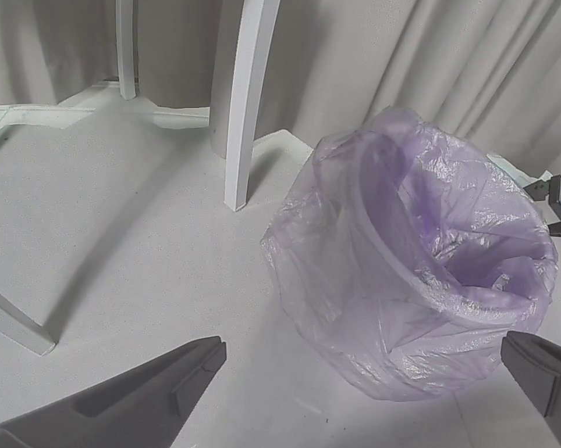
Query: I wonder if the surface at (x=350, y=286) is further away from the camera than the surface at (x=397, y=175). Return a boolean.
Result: false
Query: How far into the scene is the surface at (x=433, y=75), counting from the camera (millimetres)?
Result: roughly 430 millimeters
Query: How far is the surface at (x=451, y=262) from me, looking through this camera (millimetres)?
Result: roughly 337 millimeters
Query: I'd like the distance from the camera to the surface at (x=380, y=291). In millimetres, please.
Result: roughly 210 millimeters
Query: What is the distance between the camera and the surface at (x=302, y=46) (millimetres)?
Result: roughly 457 millimeters
